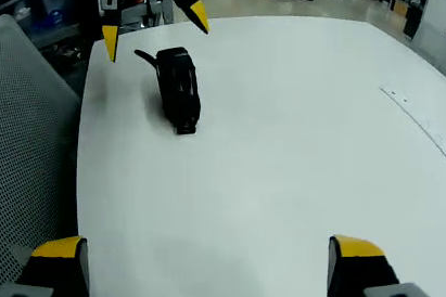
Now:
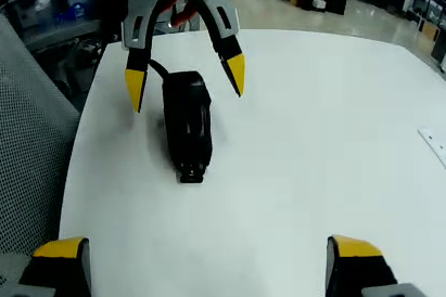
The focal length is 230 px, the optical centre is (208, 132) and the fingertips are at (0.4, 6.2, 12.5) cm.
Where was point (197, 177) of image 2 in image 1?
[190, 128]
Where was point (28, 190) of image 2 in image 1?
[37, 177]
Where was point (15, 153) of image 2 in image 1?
[24, 143]
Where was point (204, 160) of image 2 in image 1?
[195, 115]
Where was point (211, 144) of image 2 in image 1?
[199, 102]
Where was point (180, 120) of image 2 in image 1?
[173, 83]
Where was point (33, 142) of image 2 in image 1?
[41, 131]
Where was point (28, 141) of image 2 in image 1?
[37, 130]
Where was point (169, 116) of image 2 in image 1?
[162, 83]
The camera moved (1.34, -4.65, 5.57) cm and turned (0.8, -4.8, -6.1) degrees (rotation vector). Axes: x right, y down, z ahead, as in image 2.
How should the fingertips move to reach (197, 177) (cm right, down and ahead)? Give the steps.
Match in image 1: (190, 128)
Lens distortion: small
Corrected for the turn = (190, 128) rotated by (-0.8, 4.8, 6.1) degrees = (210, 130)
Parallax in y = 130 - 177 = -47 px
Pixels from centre = 130 - 132 = -2 px
Depth = (focal length * move down - pixels from centre * move ahead) / parallax = (230 * (-4.65) - (-2) * 5.57) / (-47) = (-1069.5 - (-11.14)) / (-47) = -1058.36 / (-47) = 22.5 cm
Right of the camera = (x - centre x) * depth / focal length = (197 - 208) * 22.5 / 230 = -1.1 cm
Down from the camera = (y - centre y) * depth / focal length = (177 - 132) * 22.5 / 230 = 4.4 cm
Offset = (right, down, depth) - fingertips = (-1.1, 4.4, 22.5) - (0.4, 6.2, 12.5) = (-1.5, -1.8, 10.0) cm
Would the fingertips close on that exact spot? no
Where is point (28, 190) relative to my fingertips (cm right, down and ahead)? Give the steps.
Match in image 1: (37, 177)
Lens distortion: too large to triangulate
Depth: about 19.7 cm
Right of the camera: about -20.6 cm
Down from the camera: about 6.6 cm
Offset = (right, down, depth) - fingertips = (-20.6, 6.6, 19.7) - (0.4, 6.2, 12.5) = (-21.0, 0.4, 7.2) cm
Would the fingertips close on that exact spot? no
